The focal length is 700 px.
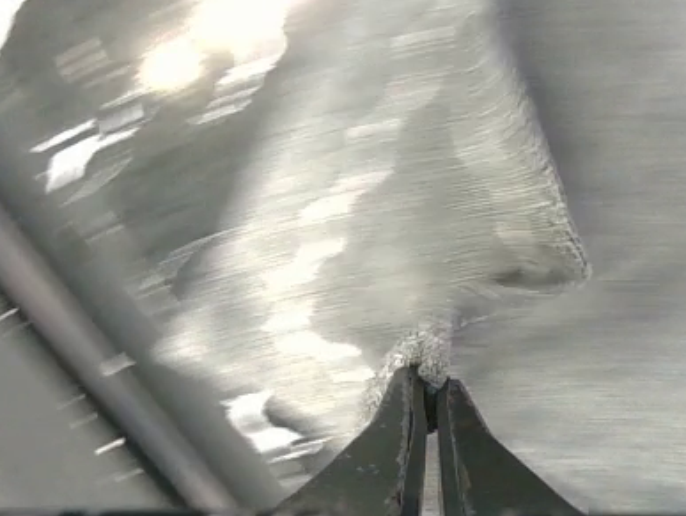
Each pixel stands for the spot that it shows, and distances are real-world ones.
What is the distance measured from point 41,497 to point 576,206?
0.189 m

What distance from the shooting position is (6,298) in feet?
0.693

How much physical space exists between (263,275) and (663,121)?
0.105 m

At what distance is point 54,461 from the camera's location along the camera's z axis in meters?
0.224

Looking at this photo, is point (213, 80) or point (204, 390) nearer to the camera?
point (213, 80)

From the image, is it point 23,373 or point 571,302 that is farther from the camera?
point 23,373

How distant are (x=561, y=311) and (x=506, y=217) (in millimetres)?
27

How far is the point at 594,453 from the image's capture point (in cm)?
17.3

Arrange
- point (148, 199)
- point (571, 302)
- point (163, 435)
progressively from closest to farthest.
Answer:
point (571, 302) → point (148, 199) → point (163, 435)

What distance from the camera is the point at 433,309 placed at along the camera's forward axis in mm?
173

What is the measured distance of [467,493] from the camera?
0.081 m

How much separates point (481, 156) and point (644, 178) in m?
0.037

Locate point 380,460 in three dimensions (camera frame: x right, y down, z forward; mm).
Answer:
(5, 28, 94)

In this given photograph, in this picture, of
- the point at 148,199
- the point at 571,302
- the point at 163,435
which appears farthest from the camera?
the point at 163,435

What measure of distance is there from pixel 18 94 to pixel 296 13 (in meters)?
0.078

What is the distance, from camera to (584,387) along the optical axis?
0.169 m

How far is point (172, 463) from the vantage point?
21.7 cm

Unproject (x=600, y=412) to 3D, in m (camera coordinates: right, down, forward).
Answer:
(0.066, 0.040, 0.170)

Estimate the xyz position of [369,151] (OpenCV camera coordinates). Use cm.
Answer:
(0.7, -2.5, 16.8)

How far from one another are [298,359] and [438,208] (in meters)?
0.057

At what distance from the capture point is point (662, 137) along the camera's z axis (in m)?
0.144

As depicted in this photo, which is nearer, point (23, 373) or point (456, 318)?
point (456, 318)

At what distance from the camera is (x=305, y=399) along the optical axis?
19.3 centimetres
